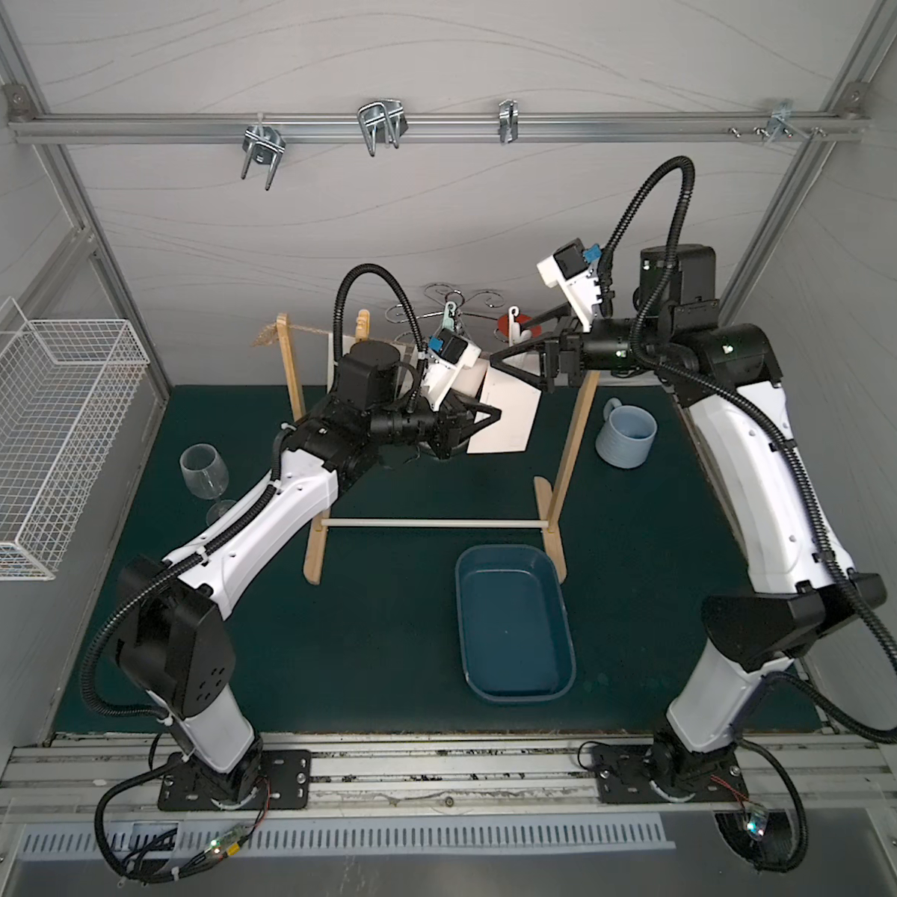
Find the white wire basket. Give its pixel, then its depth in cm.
(7, 481), 69.0 cm
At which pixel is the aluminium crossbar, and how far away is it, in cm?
(785, 124), 78.3 cm
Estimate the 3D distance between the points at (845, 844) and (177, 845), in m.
0.865
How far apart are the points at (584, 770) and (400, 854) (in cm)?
27.1
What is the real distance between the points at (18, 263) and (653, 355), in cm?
86.8
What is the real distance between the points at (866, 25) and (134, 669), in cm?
119.8
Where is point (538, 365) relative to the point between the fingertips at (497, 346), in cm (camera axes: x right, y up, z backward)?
3.2, -3.4, 7.4
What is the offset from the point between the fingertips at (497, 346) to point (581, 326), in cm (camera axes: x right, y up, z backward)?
7.7, 0.8, 7.8
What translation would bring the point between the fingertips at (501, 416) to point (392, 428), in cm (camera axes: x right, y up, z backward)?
-14.3, -1.7, 7.0
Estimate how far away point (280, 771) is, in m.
0.748
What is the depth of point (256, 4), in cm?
72.6
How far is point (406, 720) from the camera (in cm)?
79.4
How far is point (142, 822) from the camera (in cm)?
72.8
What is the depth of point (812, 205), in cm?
91.9
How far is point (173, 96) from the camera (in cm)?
80.5
